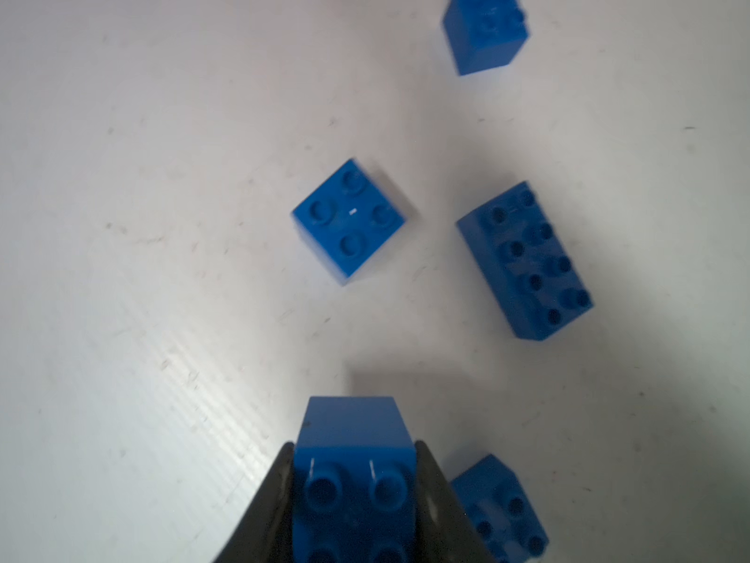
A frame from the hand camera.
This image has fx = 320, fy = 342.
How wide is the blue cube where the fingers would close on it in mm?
32 mm.
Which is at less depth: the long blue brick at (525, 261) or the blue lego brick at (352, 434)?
The blue lego brick.
